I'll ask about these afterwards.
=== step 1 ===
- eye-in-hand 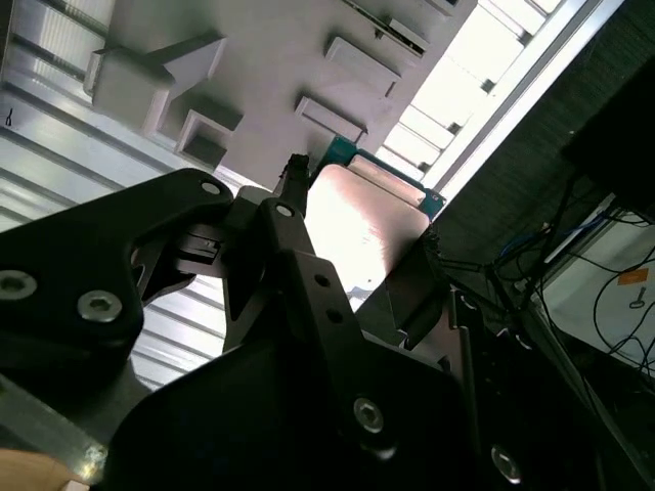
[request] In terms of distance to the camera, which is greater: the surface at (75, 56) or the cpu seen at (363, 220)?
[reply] The surface at (75, 56)
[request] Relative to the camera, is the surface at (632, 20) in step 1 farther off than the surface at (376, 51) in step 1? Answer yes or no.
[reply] Yes
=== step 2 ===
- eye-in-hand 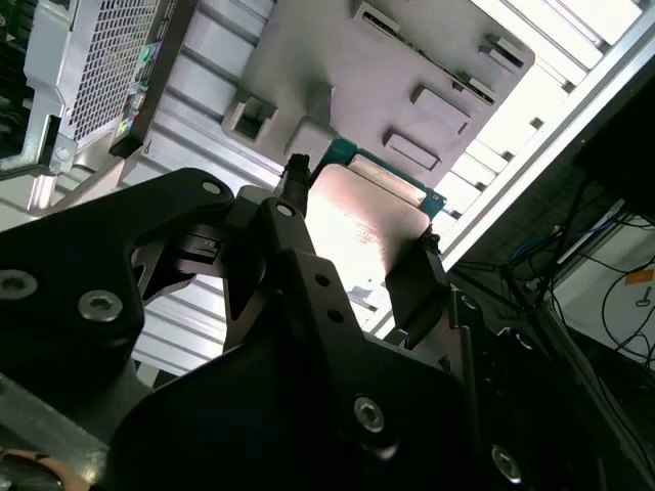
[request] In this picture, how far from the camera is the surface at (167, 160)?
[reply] ~16.4 inches
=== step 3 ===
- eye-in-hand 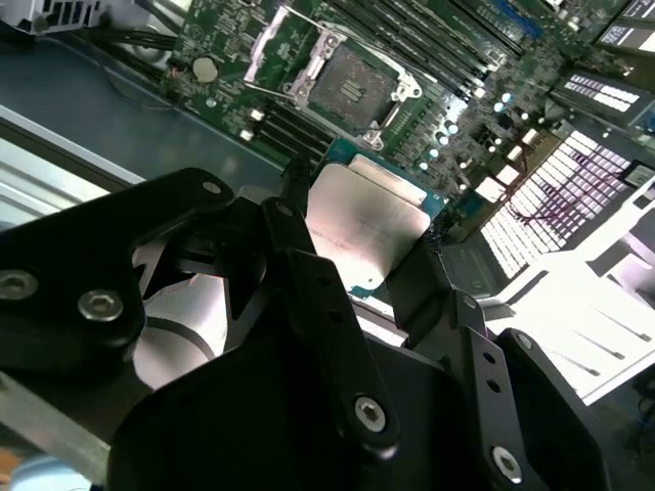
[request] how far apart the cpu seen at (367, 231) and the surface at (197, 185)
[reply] ~2.5 inches
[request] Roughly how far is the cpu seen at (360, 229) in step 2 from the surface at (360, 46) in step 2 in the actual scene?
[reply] ~10.4 inches
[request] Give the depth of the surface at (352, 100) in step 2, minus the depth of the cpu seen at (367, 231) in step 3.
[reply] 9.1 inches
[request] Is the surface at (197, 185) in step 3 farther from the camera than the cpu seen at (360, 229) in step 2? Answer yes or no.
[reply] No
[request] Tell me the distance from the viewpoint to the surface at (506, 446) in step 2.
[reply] ~2.7 inches
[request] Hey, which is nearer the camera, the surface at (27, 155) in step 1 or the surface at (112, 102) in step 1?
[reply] The surface at (112, 102) in step 1
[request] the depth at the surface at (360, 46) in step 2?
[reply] ~13.8 inches
